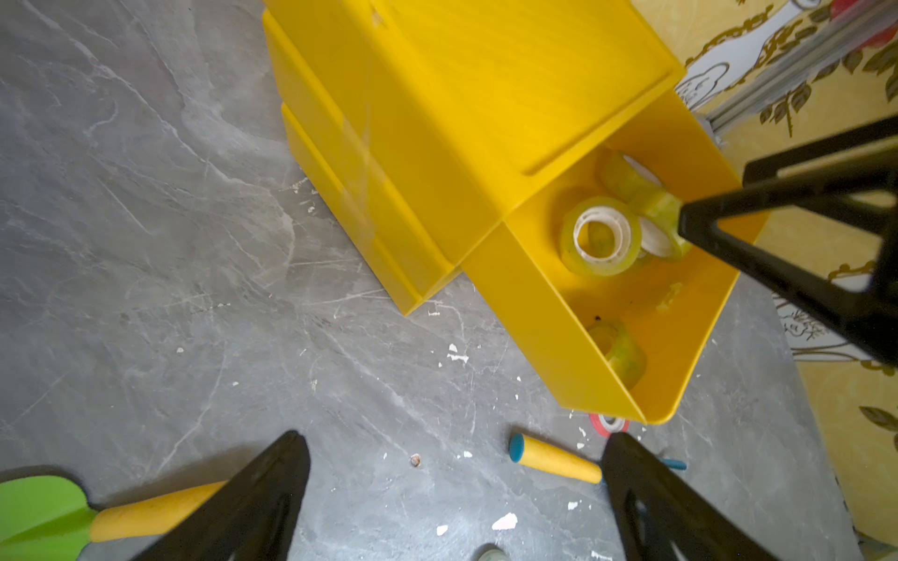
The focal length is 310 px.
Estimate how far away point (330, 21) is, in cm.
15.1
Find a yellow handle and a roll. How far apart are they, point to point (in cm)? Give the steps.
Yellow handle: pixel (151, 517), depth ~ 21.0 cm
Roll: pixel (615, 232), depth ~ 20.7 cm
Gap across the image ~ 35.8 cm
Depth gap = 21.0 - 20.7 = 0.3 cm
Distance = sqrt(gap across the image**2 + depth gap**2) = sqrt(35.8**2 + 0.3**2) = 35.8 cm
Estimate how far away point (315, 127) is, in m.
0.235
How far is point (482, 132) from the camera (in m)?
0.133
